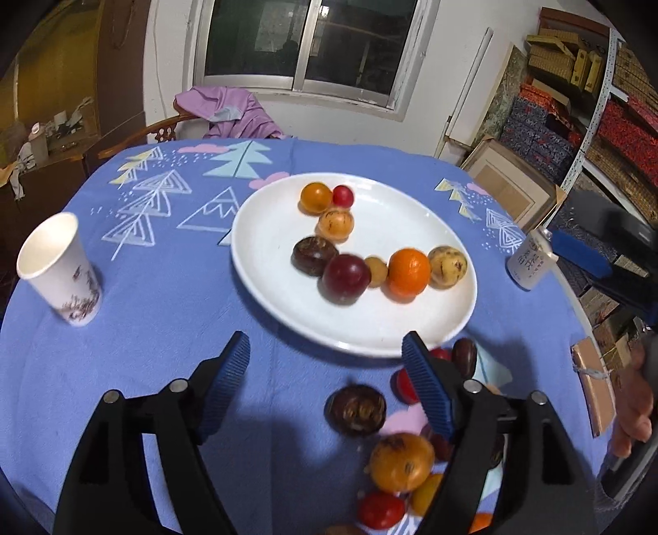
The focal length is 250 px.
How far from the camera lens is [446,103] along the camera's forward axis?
108.1 centimetres

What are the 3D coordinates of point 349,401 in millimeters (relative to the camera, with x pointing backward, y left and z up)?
(-150, -16, -85)

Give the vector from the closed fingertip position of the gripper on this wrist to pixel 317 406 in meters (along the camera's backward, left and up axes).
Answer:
(-0.033, 0.005, -0.062)

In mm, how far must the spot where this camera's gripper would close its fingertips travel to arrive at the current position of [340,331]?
69

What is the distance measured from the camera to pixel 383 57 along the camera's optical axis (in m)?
0.980

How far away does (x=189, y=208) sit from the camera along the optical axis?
0.278 meters

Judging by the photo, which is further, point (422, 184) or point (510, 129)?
point (510, 129)

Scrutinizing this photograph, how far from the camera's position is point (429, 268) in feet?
0.723

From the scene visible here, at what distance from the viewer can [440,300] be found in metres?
0.241

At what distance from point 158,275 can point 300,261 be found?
0.466 feet

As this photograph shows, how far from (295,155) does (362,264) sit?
0.297 m

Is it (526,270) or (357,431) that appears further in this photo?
(526,270)

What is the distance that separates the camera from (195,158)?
0.358 meters

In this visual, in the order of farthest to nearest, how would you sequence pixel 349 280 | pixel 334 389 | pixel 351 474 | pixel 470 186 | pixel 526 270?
pixel 470 186 → pixel 526 270 → pixel 349 280 → pixel 334 389 → pixel 351 474

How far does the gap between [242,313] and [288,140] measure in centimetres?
38.6

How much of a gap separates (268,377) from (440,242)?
250mm

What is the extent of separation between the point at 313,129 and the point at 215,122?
0.547 meters

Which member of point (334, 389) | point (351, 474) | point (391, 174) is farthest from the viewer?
point (391, 174)

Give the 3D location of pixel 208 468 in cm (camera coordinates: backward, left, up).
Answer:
(-11.5, 7.7, -13.0)

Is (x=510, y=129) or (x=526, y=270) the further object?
(x=510, y=129)

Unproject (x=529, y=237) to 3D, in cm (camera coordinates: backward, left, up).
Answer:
(-28.7, -30.7, 5.1)

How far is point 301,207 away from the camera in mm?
302

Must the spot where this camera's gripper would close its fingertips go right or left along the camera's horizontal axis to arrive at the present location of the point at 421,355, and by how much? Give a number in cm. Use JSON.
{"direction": "right", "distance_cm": 3.9}

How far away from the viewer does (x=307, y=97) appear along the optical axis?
1.067 meters

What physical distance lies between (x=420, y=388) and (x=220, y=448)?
0.442 feet

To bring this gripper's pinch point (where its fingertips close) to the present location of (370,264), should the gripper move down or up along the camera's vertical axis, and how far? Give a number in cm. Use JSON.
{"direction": "up", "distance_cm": 4.1}

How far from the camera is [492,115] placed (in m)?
1.082
